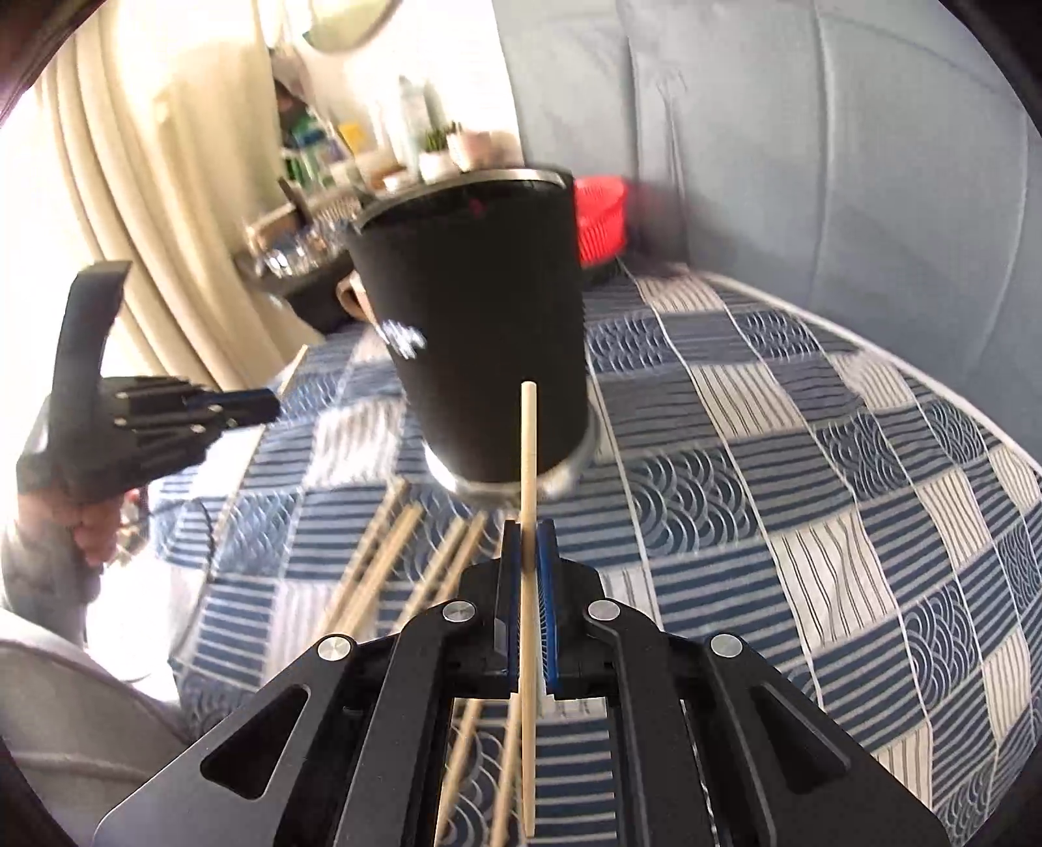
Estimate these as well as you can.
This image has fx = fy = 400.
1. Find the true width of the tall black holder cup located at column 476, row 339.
0.093 m
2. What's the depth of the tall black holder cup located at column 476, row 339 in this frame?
0.157 m
